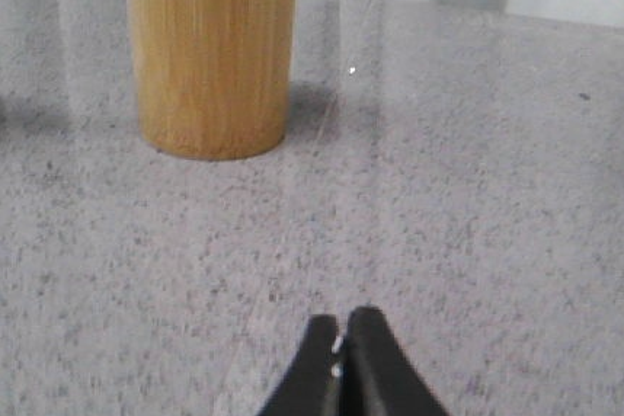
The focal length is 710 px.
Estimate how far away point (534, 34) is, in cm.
61.0
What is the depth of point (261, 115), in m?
0.360
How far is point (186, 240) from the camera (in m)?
0.299
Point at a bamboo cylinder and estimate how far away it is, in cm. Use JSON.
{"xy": [210, 12], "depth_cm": 32.2}
